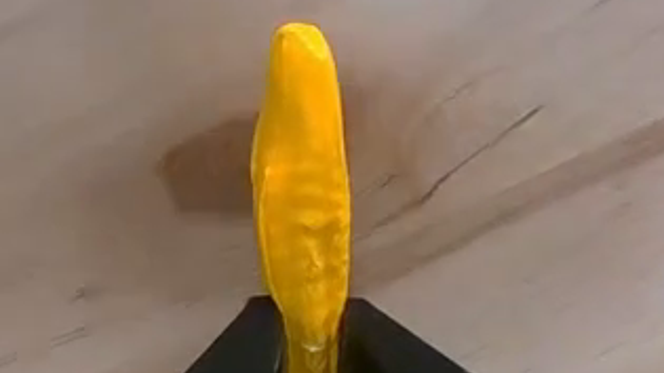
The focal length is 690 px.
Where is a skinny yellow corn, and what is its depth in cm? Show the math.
Position in the image: (302, 188)
Endpoints: (259, 234), (349, 225)
Apparent size = sqrt((349 - 259)^2 + (234 - 225)^2) = 90 px
Real size ≈ 1.4 cm
Depth = focal length * real size / apparent size = 690 * 1.4 / 90 = 10.7 cm
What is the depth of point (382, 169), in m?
0.114
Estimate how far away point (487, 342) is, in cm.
12.6
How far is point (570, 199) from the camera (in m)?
0.120
